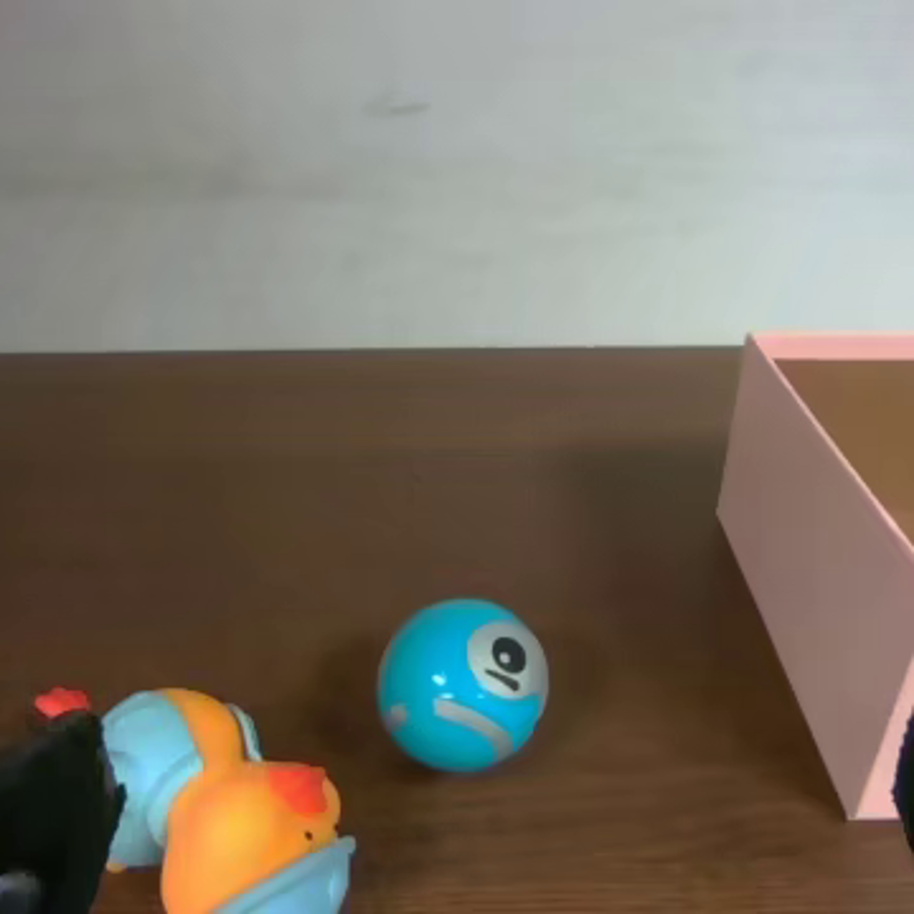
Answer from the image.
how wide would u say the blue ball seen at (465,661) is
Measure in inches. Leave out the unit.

2.1

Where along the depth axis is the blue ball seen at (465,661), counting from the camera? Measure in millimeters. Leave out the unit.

262

